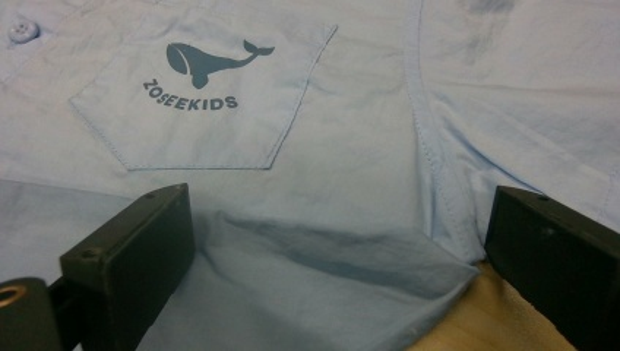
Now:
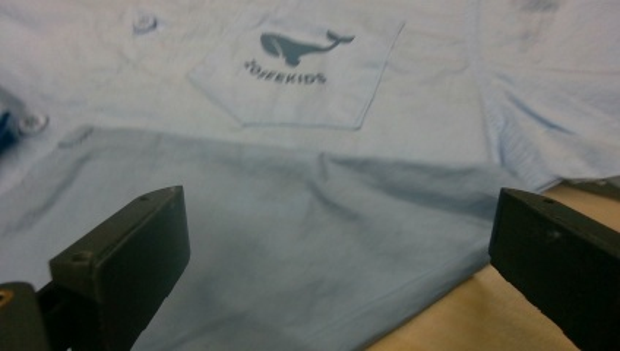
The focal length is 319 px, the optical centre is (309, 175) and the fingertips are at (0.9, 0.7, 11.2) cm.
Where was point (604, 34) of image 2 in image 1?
[560, 41]
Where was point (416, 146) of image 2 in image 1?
[334, 191]
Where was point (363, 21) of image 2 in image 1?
[288, 26]
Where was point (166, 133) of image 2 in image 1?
[32, 181]
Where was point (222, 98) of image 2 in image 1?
[110, 132]
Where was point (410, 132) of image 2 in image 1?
[329, 171]
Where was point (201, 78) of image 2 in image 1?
[87, 104]
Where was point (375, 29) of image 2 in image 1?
[300, 38]
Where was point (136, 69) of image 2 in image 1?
[7, 93]
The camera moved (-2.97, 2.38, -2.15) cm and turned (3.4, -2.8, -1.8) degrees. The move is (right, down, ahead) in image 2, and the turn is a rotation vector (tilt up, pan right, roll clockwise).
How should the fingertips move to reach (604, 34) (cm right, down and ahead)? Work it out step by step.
Match in image 1: (560, 41)
Lens distortion: small
Without the rotation = (560, 41) rotated by (-3.4, 2.8, 1.8) degrees = (584, 66)
Disparity in y = 66 - 34 = 32 px
Pixels from centre = 66 - 175 = -109 px
Depth = (focal length × move down - pixels from centre × move ahead) / disparity = (319 × 2.38 - (-109) × (-2.15)) / 32 = (759.22 - 234.35) / 32 = 524.87 / 32 = 16.4 cm
Right of the camera = (x - centre x) × depth / focal length = (604 - 309) × 16.4 / 319 = 15.2 cm
Down from the camera = (y - centre y) × depth / focal length = (34 - 175) × 16.4 / 319 = -7.2 cm
From the fingertips = (right, down, depth) - fingertips = (15.2, -7.2, 16.4) - (0.9, 0.7, 11.2) = (14.3, -7.9, 5.2) cm
If I closed now, would that point be between the fingertips? no
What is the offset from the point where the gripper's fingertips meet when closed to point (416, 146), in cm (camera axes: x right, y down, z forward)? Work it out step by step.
Match in image 1: (334, 191)
Lens distortion: small
Without the rotation = (334, 191) rotated by (-3.4, 2.8, 1.8) degrees = (349, 211)
Disparity in x = 349 - 416 = -67 px
Pixels from centre = 349 - 309 = 40 px
Depth = (focal length × move right - pixels from centre × move ahead) / disparity = (319 × (-2.97) - 40 × (-2.15)) / (-67) = (-947.43 - (-86)) / (-67) = -861.43 / (-67) = 12.9 cm
Right of the camera = (x - centre x) × depth / focal length = (416 - 309) × 12.9 / 319 = 4.3 cm
Down from the camera = (y - centre y) × depth / focal length = (146 - 175) × 12.9 / 319 = -1.2 cm
From the fingertips = (right, down, depth) - fingertips = (4.3, -1.2, 12.9) - (0.9, 0.7, 11.2) = (3.4, -1.9, 1.7) cm
If I closed now, would that point be between the fingertips? no
